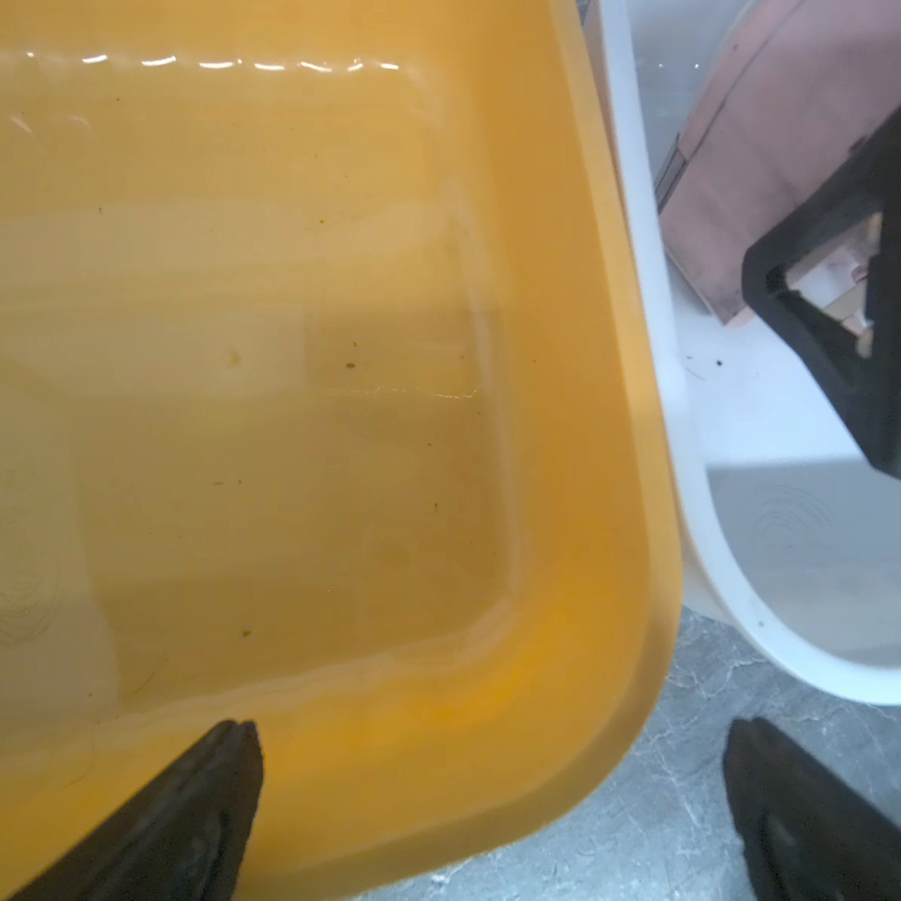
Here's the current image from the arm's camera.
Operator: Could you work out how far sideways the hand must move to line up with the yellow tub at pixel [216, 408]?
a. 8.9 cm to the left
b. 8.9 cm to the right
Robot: a.
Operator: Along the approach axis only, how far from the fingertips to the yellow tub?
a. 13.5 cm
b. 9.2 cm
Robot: b.
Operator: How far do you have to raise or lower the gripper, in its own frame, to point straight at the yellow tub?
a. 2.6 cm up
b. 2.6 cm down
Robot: a.
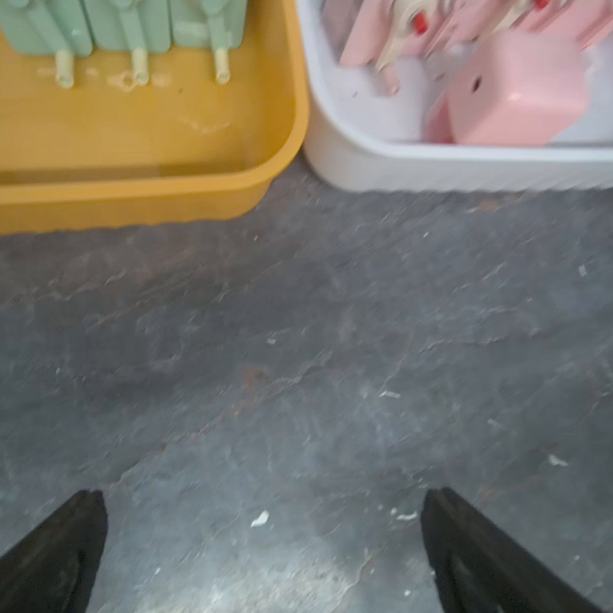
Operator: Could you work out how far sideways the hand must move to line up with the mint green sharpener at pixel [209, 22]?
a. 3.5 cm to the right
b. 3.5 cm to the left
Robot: b.
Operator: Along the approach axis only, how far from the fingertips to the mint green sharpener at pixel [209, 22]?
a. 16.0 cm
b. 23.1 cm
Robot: b.
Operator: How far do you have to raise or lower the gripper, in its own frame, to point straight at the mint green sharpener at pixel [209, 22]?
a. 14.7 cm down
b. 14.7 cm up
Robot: b.
